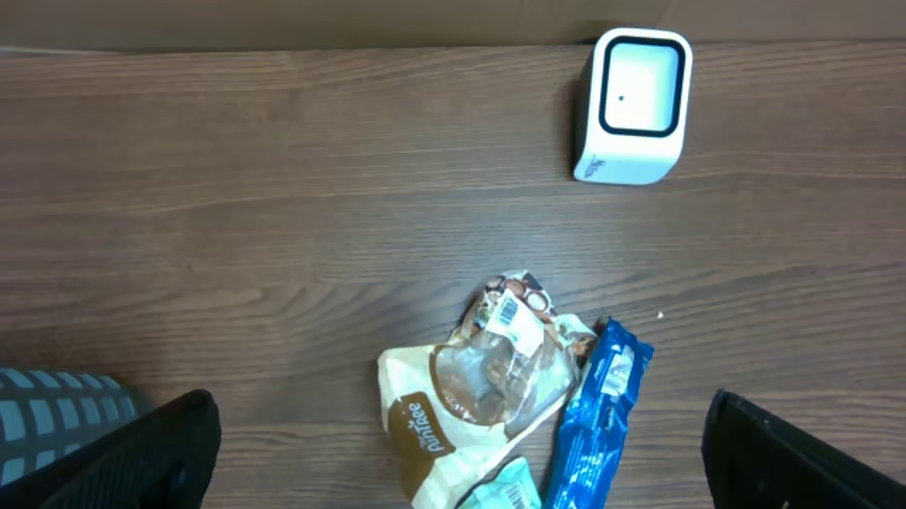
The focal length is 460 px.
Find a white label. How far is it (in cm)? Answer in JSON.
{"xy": [514, 323], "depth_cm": 40.0}
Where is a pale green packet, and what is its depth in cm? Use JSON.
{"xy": [507, 487], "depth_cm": 38.8}
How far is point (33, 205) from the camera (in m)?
0.444
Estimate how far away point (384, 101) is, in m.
0.481
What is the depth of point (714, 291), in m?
0.452
